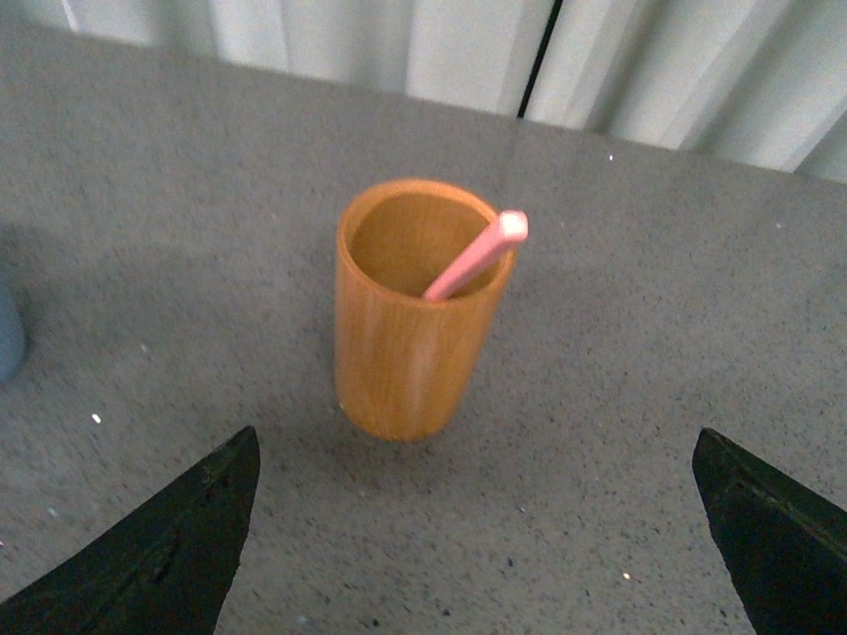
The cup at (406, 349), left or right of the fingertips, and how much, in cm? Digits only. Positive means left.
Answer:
1.6
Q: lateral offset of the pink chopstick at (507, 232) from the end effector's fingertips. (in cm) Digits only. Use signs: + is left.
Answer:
-1.3
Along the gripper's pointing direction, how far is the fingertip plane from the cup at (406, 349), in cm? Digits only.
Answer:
11.5
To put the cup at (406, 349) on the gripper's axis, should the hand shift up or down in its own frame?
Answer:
down
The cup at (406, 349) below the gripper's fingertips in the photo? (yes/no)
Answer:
No
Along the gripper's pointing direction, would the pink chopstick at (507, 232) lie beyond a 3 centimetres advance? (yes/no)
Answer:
Yes
